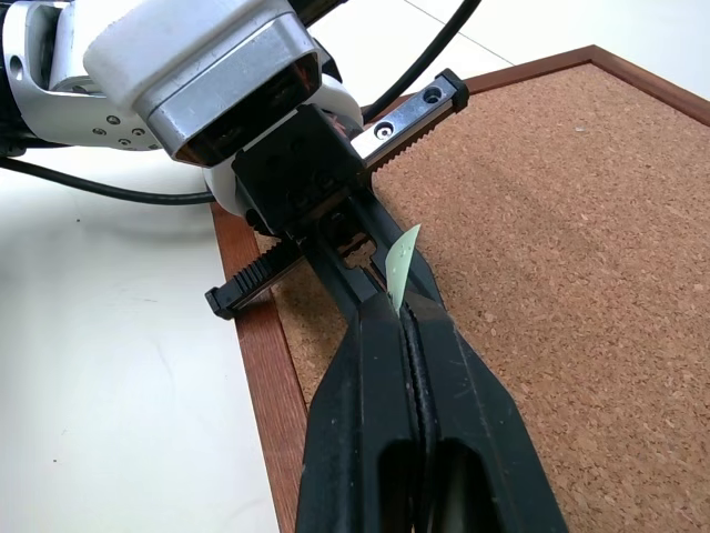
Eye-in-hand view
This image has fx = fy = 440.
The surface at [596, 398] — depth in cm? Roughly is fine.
About 15 cm.
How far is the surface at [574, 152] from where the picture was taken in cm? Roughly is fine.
About 24 cm.
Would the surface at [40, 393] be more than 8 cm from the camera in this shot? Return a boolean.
True
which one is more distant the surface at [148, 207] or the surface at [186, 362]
The surface at [148, 207].
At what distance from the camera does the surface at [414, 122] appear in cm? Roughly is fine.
About 14 cm.
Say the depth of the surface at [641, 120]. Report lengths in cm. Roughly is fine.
About 25 cm.
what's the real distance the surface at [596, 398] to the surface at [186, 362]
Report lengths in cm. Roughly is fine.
About 15 cm.
